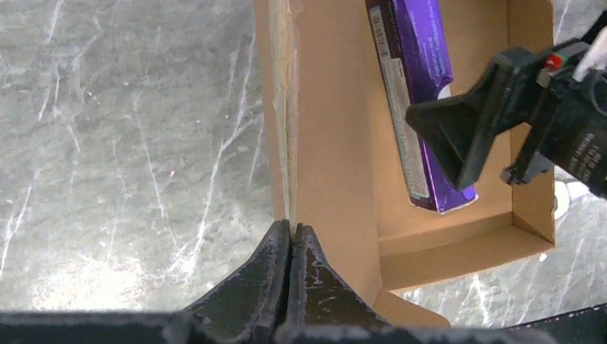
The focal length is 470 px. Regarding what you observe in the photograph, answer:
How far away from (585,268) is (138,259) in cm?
47.9

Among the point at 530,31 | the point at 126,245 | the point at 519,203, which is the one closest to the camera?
the point at 126,245

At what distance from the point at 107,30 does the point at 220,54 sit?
83 millimetres

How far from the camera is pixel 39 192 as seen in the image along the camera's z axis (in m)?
0.35

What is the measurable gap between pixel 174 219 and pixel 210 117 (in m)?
0.09

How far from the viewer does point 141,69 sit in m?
0.36

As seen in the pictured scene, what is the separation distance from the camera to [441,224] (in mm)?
457

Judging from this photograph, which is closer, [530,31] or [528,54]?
[528,54]

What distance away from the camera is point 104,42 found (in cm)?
35.0

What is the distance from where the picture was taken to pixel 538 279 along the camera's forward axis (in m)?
0.51

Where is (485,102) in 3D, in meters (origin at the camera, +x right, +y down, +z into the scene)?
(0.106, -0.040, 0.273)

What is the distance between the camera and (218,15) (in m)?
0.37

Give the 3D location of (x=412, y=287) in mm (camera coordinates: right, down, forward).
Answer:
(95, 101, 409)

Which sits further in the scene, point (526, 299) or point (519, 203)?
point (526, 299)

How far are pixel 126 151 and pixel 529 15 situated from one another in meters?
0.37

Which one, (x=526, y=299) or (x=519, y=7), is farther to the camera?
(x=526, y=299)

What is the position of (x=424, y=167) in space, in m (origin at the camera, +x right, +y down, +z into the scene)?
(0.101, -0.004, 0.392)

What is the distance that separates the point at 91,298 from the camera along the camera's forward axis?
37.2 centimetres

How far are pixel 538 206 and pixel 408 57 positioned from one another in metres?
0.20

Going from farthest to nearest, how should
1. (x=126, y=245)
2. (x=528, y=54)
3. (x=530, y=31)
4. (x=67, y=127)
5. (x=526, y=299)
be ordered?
(x=526, y=299)
(x=530, y=31)
(x=126, y=245)
(x=67, y=127)
(x=528, y=54)

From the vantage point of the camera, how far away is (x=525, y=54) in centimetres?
25.0

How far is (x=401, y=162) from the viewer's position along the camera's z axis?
42.8 cm

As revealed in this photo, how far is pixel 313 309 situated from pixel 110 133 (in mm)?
320
